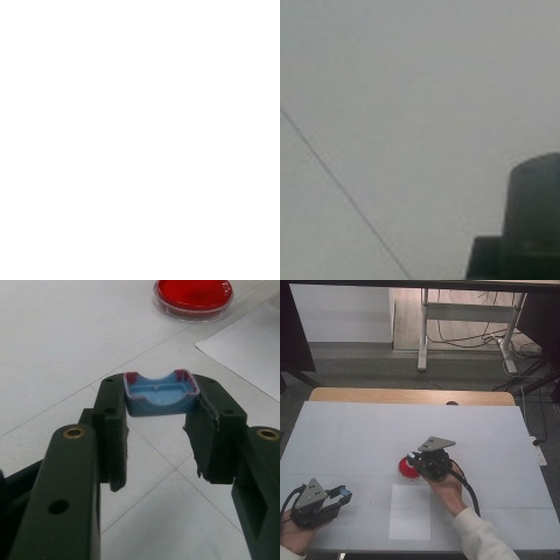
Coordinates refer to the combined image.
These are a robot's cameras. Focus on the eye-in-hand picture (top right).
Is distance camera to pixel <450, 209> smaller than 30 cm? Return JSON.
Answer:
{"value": true}
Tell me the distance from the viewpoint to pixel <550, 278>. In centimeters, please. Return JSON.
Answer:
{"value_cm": 7.2}
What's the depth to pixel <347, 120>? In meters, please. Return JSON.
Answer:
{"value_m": 0.226}
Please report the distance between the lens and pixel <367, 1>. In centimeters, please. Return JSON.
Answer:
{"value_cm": 27.0}
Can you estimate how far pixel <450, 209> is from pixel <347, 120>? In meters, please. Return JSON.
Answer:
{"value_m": 0.056}
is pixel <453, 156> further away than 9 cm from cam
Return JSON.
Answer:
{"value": true}
